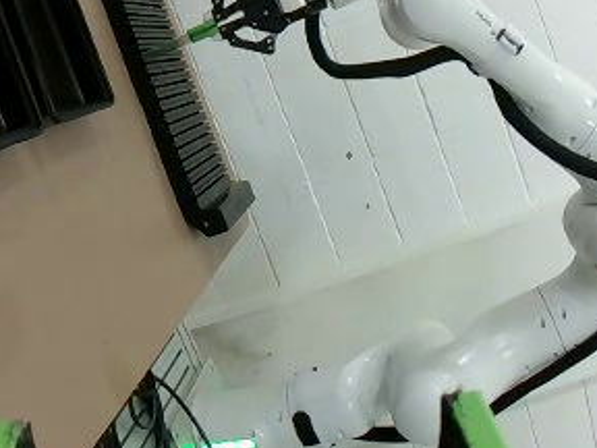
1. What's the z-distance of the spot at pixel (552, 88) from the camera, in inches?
33.2 inches from the camera.
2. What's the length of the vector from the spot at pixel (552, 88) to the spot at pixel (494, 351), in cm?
Approximately 33.4 centimeters.
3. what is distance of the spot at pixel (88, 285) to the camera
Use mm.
606 millimeters.
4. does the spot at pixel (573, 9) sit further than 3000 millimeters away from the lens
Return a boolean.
false
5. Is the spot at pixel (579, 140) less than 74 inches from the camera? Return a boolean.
true
